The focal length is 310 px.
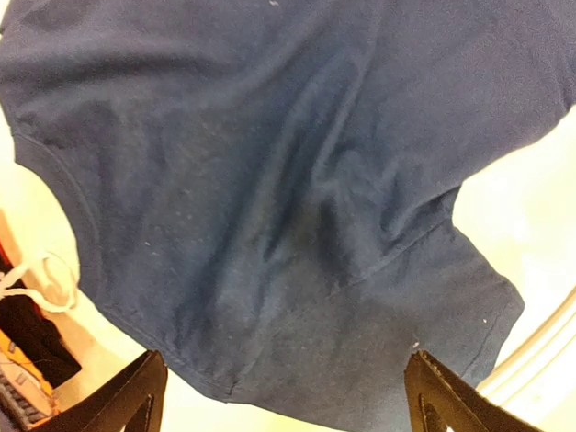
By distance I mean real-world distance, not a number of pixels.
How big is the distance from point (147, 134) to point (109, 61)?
7.2cm

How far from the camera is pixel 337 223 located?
7.97 inches

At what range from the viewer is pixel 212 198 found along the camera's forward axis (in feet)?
0.657

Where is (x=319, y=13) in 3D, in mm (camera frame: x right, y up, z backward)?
(23, 143, -189)

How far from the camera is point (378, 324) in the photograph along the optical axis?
21.0 centimetres

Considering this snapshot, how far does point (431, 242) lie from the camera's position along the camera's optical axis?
0.672 ft

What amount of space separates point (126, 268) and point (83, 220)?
0.167ft

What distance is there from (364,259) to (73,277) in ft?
0.727

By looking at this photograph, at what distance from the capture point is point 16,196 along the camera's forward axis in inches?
7.79

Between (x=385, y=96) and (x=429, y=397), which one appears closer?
(x=429, y=397)

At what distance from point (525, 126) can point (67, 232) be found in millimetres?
375

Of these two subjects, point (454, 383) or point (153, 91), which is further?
point (153, 91)

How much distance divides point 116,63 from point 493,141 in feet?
0.954

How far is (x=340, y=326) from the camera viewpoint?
210 millimetres

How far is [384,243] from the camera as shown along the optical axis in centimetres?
20.4

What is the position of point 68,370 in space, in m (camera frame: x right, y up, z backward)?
(-0.174, -0.124, -0.186)

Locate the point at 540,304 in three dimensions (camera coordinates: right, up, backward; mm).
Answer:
(229, -81, -212)

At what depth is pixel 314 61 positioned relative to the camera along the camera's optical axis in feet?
0.632

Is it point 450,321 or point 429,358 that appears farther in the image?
point 450,321

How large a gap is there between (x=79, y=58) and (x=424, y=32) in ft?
0.882

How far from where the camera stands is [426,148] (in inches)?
7.83
